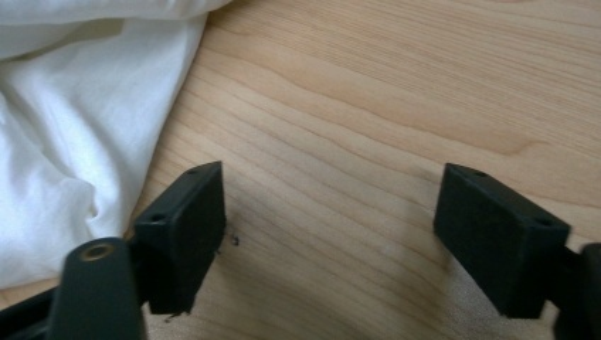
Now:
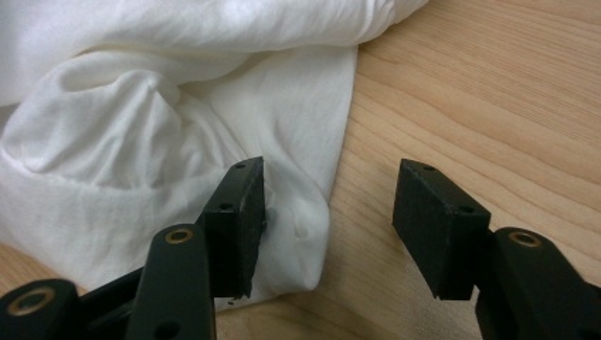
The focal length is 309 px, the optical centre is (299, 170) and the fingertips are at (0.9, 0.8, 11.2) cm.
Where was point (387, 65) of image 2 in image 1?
[237, 38]
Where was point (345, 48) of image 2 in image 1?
[181, 23]
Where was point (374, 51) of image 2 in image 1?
[225, 25]
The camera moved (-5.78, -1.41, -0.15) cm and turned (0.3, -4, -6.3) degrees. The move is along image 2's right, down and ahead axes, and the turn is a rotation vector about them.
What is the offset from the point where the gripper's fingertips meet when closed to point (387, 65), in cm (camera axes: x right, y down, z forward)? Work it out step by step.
Match in image 1: (237, 38)
Lens distortion: small
Without the rotation = (237, 38) rotated by (-0.3, 4, 6.3) degrees = (274, 36)
Parallax in x = 274 - 387 = -113 px
Pixels from centre = 274 - 299 = -25 px
Depth = (focal length · move right - pixels from centre · move ahead) / parallax = (309 · (-5.78) - (-25) · (-0.15)) / (-113) = (-1786.02 - 3.75) / (-113) = -1789.77 / (-113) = 15.8 cm
Right of the camera = (x - centre x) · depth / focal length = (387 - 299) · 15.8 / 309 = 4.5 cm
Down from the camera = (y - centre y) · depth / focal length = (65 - 170) · 15.8 / 309 = -5.4 cm
Offset = (right, down, depth) - fingertips = (4.5, -5.4, 15.8) - (0.9, 0.8, 11.2) = (3.6, -6.2, 4.6) cm
Between the fingers? no
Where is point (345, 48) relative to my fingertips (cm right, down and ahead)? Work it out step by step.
Match in image 1: (181, 23)
Lens distortion: small
Without the rotation = (181, 23) rotated by (-0.3, 4, 6.3) degrees = (221, 18)
Parallax in x = 221 - 345 = -124 px
Pixels from centre = 221 - 299 = -78 px
Depth = (focal length · move right - pixels from centre · move ahead) / parallax = (309 · (-5.78) - (-78) · (-0.15)) / (-124) = (-1786.02 - 11.7) / (-124) = -1797.72 / (-124) = 14.5 cm
Right of the camera = (x - centre x) · depth / focal length = (345 - 299) · 14.5 / 309 = 2.2 cm
Down from the camera = (y - centre y) · depth / focal length = (48 - 170) · 14.5 / 309 = -5.7 cm
Offset = (right, down, depth) - fingertips = (2.2, -5.7, 14.5) - (0.9, 0.8, 11.2) = (1.3, -6.5, 3.3) cm
Between the fingers? no
